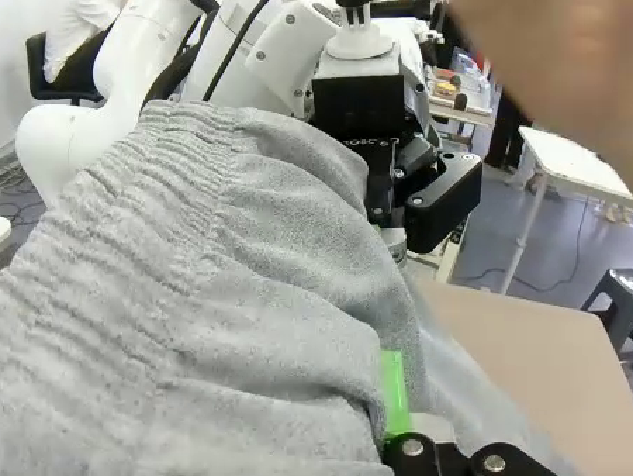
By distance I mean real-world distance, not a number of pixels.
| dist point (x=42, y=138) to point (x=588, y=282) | 3.0 m |
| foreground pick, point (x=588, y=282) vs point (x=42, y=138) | point (x=42, y=138) |
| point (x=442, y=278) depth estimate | 2.0 m |
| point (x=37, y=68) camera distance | 2.4 m |
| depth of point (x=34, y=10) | 2.6 m |
